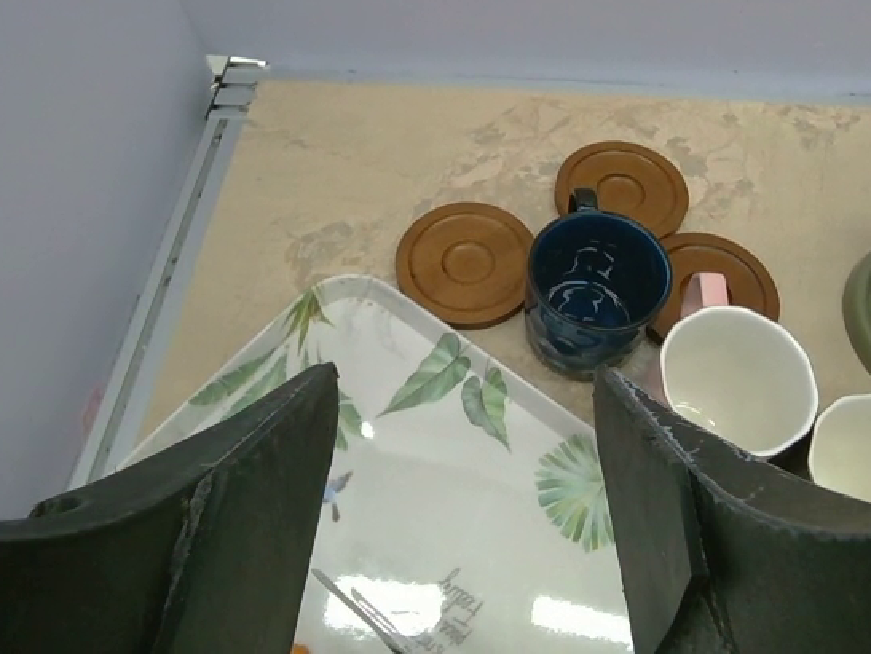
How wide should I open the fingers to get around the navy cup?

The width across the navy cup works out to 3.4 in.

Between the navy cup @ (600,271) and the leaf-patterned tray @ (465,527), what's the distance?

The straight-line distance between the navy cup @ (600,271) and the leaf-patterned tray @ (465,527) is 7.4 in.

